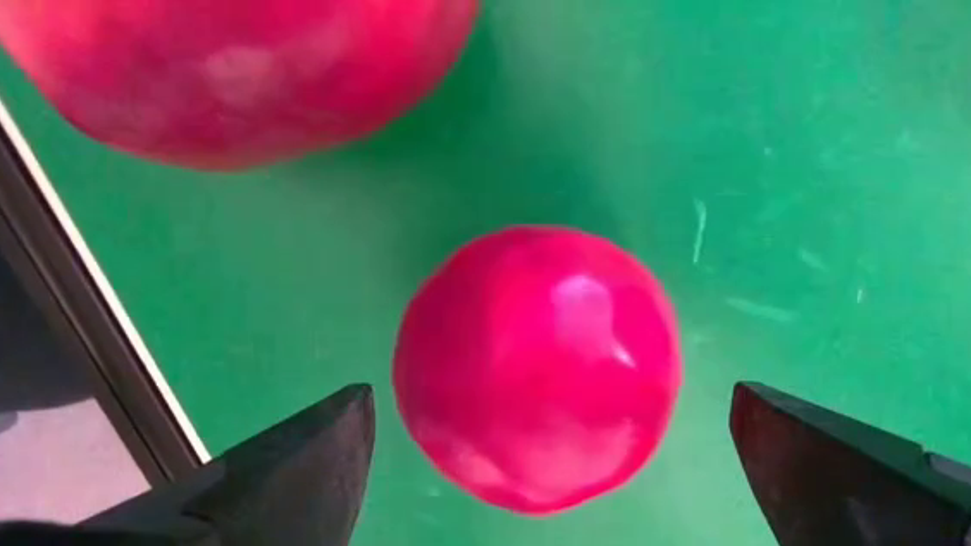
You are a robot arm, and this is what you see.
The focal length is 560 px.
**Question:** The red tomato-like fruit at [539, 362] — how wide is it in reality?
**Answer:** around 0.068m

